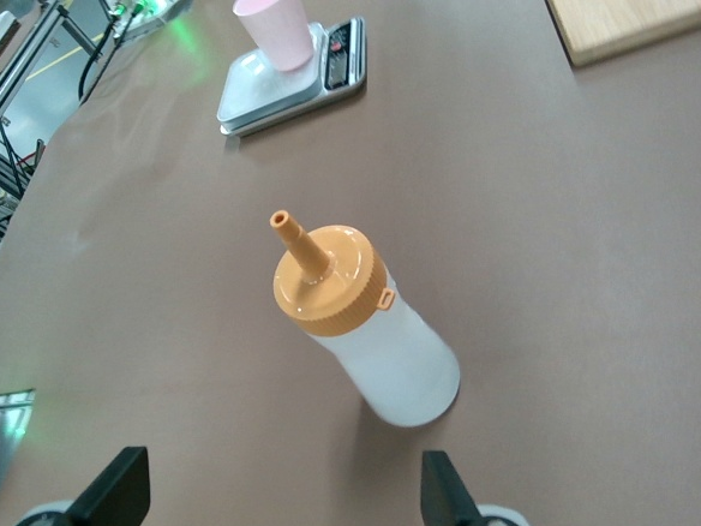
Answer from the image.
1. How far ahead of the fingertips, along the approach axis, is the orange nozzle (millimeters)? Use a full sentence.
Projected onto the approach axis, the distance from the fingertips to the orange nozzle comes to 53 mm.
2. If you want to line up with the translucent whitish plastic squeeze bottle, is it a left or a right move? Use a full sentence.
The translucent whitish plastic squeeze bottle is positioned to the gripper's right.
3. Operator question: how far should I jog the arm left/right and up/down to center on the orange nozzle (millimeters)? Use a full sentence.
To face the orange nozzle head-on, the hand should translate 8 mm to the right and 68 mm up.
